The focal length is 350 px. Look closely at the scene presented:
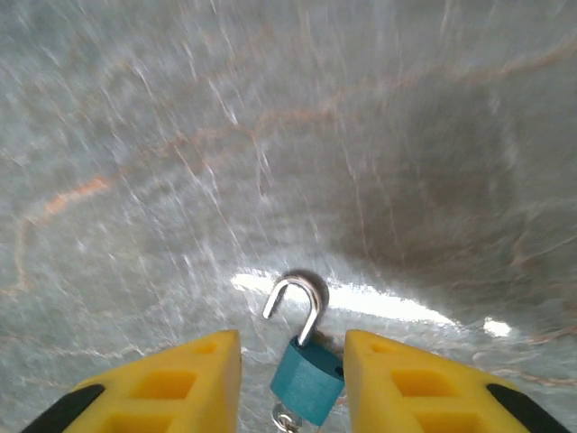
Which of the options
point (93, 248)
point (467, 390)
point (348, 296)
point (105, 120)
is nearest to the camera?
point (467, 390)

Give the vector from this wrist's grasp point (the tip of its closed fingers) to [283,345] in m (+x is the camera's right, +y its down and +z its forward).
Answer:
(-0.004, 0.017, 0.047)

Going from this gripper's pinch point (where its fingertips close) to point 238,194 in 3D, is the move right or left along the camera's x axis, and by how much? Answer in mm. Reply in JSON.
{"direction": "left", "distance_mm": 21}

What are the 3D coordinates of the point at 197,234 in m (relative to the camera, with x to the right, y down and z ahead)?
(-0.039, 0.008, 0.145)

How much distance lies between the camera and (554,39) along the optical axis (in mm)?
87

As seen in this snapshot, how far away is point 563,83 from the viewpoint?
0.288 ft

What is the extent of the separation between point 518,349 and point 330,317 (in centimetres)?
5.9

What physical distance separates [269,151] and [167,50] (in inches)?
2.23

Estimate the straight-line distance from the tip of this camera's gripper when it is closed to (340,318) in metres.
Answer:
0.038

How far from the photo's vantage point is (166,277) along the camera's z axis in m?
0.158

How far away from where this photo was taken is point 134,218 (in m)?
0.159

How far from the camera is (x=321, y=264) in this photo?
0.126 meters

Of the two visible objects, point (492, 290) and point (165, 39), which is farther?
point (165, 39)

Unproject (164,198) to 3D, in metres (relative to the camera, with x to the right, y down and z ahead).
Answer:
(-0.054, -0.007, 0.149)

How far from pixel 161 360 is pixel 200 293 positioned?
3.12 inches

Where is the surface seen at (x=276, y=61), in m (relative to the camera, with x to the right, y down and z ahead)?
(-0.005, -0.050, 0.117)

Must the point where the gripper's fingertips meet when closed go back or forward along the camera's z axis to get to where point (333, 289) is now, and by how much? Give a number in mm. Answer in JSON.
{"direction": "forward", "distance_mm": 32}

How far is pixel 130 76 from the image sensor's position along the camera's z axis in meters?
0.143

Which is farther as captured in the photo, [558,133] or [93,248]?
[93,248]

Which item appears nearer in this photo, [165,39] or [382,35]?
[382,35]

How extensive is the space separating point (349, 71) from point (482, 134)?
0.043 m

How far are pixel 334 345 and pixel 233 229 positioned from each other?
5.8 cm

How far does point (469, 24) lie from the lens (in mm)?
93

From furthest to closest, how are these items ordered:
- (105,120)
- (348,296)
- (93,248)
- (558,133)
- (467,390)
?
(93,248)
(105,120)
(348,296)
(558,133)
(467,390)

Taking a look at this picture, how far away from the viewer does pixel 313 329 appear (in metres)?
0.131

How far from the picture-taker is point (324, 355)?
128 millimetres

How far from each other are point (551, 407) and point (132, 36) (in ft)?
0.634
